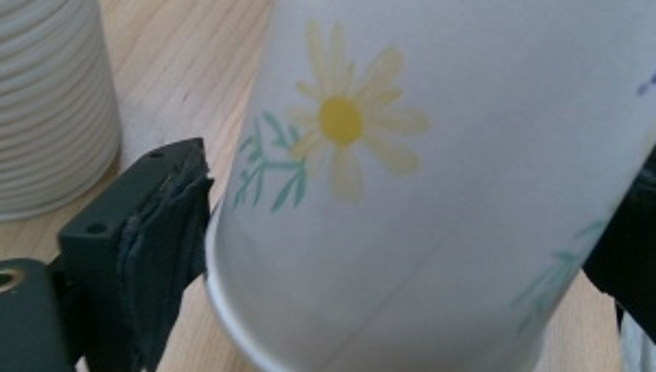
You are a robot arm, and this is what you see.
Checking: how far is the spot at x=486, y=250 from my camera right now? about 2.5 inches
please estimate depth for the spot at x=291, y=294 about 3.0 inches
Quick check: how far is the spot at x=143, y=324 from the spot at x=121, y=213? about 0.6 inches
Give me the range from the camera to the spot at x=615, y=239. about 3.2 inches
Depth of the spot at x=62, y=49 minus depth of the spot at x=121, y=213? about 2.2 inches
Work out how far the spot at x=230, y=320 is from the camera's viewpoint. about 3.4 inches
So how far is the spot at x=62, y=49 from the spot at x=291, y=294? about 3.7 inches
distance camera the spot at x=143, y=324 about 2.7 inches
